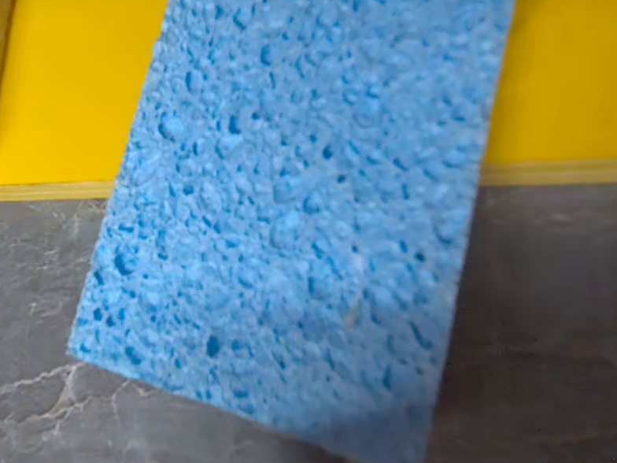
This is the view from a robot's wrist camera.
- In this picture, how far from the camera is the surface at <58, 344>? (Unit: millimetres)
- The camera sees the surface at <58, 344> at a depth of 137 mm.
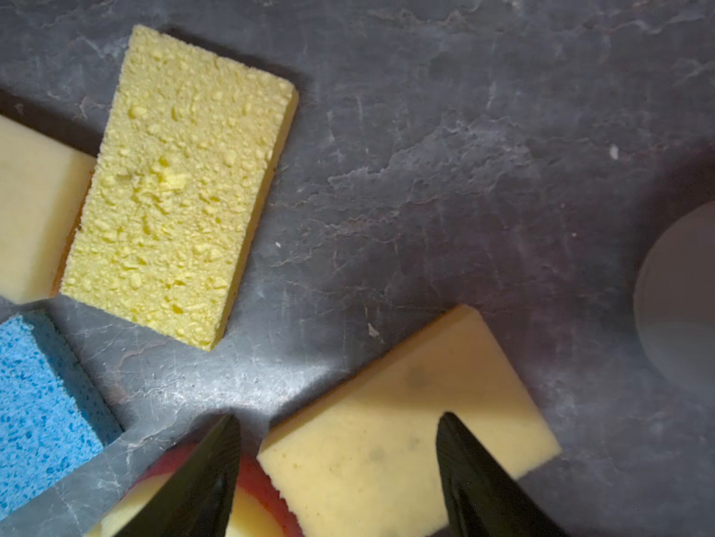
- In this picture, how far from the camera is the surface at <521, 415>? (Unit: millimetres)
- The camera sees the surface at <521, 415> at a depth of 134 mm.
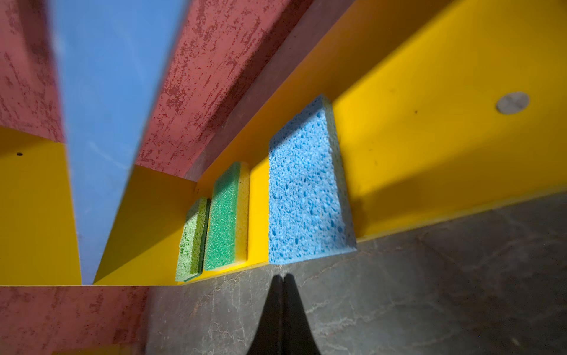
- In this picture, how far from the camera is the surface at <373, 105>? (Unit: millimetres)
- The camera sees the surface at <373, 105> at a depth of 140 mm.
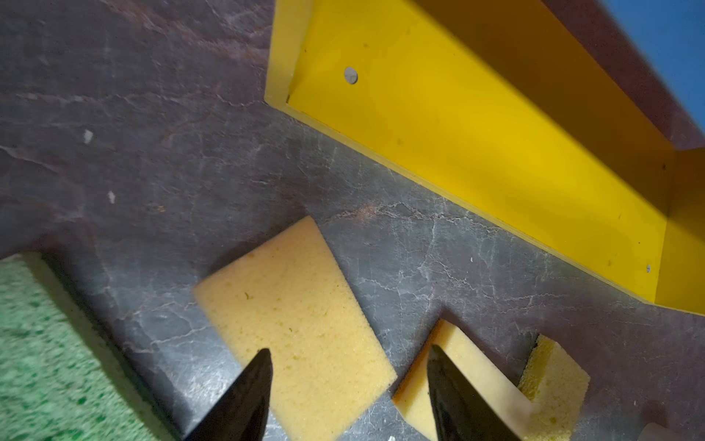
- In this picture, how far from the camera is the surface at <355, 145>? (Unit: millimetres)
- The camera sees the surface at <355, 145> at a depth of 167 mm.
